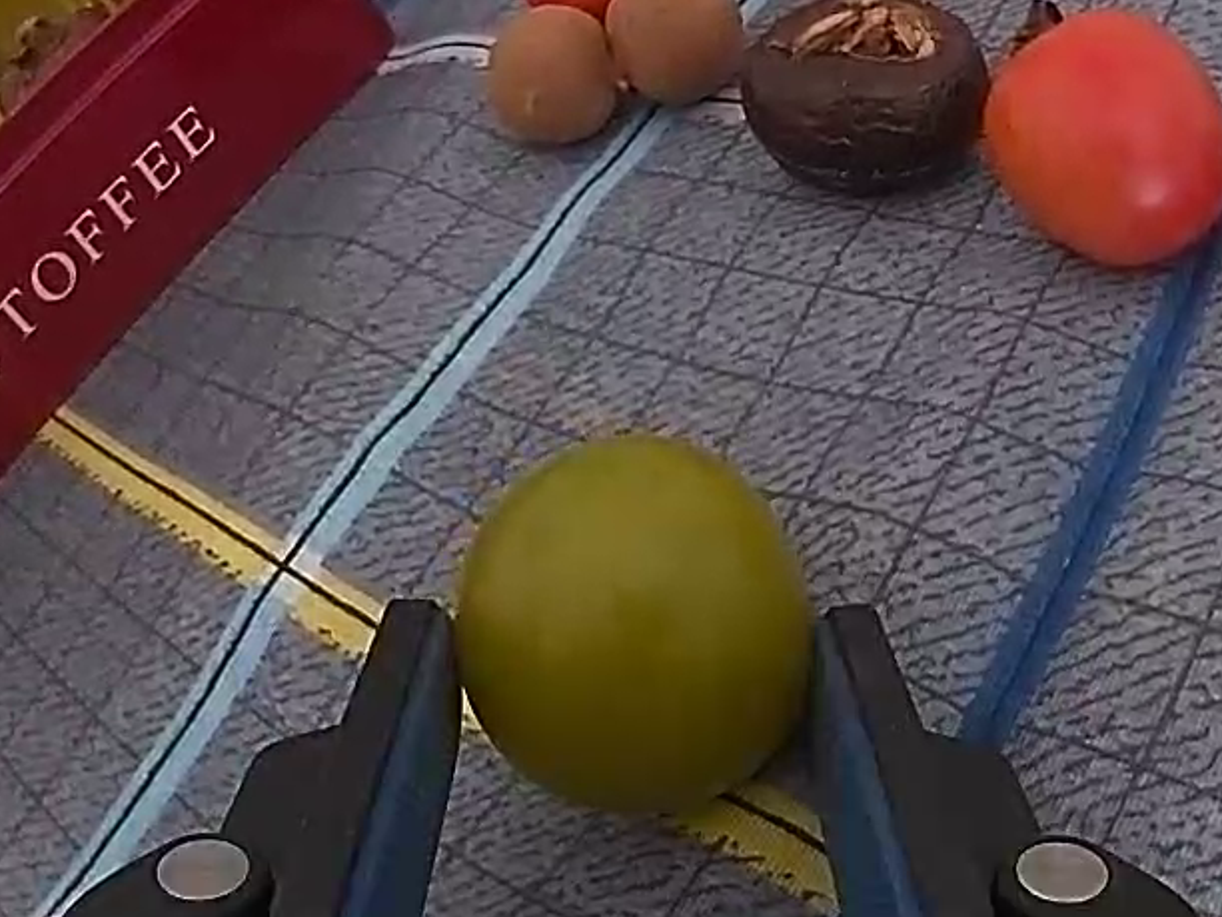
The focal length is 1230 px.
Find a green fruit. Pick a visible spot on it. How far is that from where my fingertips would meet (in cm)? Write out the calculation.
Where the fingertips would meet: pixel (633, 653), depth ≈ 12.9 cm
Green fruit: pixel (629, 620), depth ≈ 10.9 cm
Forward = object depth − fingertip depth = 10.9 − 12.9 = -2.0 cm
Right of the fingertips ≈ -0.1 cm
Down from the fingertips ≈ -0.9 cm
Total distance = √(forward² + right² + down²) = √((-2.0)² + (-0.1)² + (-0.9)²) = 2.2 cm
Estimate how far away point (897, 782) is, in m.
0.092
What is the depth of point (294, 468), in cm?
19.4
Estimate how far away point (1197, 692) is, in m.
0.116
